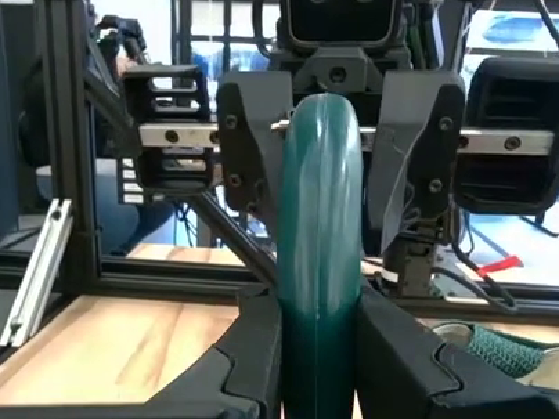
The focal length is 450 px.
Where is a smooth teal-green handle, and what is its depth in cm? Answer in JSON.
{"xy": [321, 226], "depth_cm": 9.1}
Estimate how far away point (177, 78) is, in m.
0.181
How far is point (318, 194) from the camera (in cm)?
9.1
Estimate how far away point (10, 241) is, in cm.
293.5
